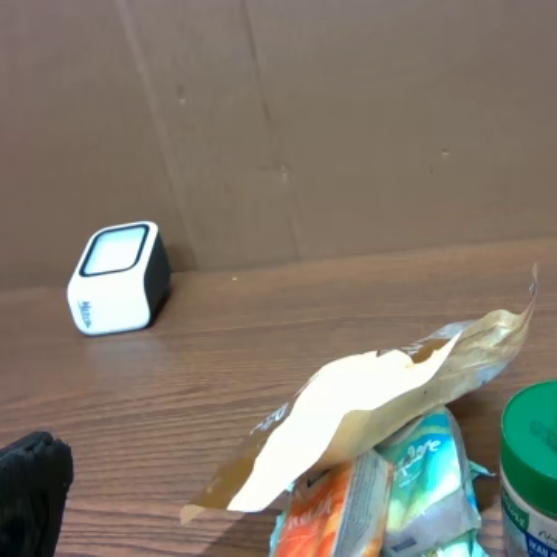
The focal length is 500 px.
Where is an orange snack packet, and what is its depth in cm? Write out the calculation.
Position in the image: (333, 520)
Edges: (290, 503), (387, 503)
Apparent size = 387 - 290 = 97 px
Actual size: about 4.5 cm
Depth = focal length * actual size / apparent size = 500 * 4.5 / 97 = 23.2 cm
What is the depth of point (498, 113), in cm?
53.9
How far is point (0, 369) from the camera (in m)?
0.537
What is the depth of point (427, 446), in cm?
24.9
